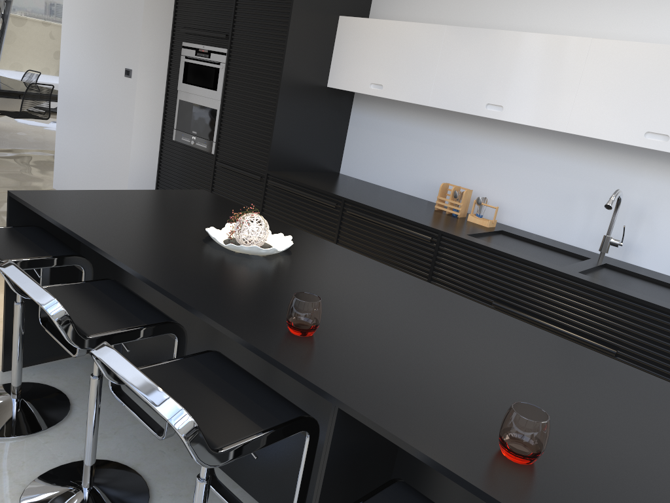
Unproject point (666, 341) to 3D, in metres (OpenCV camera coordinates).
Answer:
(1.50, 0.41, 2.63)

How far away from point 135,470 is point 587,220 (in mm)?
2886

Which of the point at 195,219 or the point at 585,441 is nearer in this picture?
the point at 585,441

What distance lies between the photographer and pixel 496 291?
10.3ft

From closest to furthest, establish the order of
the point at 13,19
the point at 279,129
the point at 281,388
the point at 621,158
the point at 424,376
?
1. the point at 424,376
2. the point at 281,388
3. the point at 621,158
4. the point at 279,129
5. the point at 13,19

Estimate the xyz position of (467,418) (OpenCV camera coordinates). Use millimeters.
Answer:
(303, 383, 1329)

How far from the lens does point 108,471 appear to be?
2119 mm

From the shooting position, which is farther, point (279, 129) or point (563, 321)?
point (279, 129)

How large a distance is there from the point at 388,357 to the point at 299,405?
44 centimetres

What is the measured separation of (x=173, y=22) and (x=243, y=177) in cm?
155

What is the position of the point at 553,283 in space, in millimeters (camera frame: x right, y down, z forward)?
(1111, 164, 2945)

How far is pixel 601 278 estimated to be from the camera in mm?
3020

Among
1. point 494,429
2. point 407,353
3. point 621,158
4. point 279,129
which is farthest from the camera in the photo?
point 279,129

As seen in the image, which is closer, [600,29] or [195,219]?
[195,219]

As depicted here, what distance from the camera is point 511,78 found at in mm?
3479

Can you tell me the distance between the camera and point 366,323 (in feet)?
5.82

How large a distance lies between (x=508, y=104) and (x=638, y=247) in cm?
114

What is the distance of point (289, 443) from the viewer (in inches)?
75.1

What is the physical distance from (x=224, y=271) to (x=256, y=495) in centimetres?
80

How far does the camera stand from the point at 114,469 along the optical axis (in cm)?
215

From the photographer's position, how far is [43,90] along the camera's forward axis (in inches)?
314

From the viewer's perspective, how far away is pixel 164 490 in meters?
2.14

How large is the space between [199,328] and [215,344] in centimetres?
11
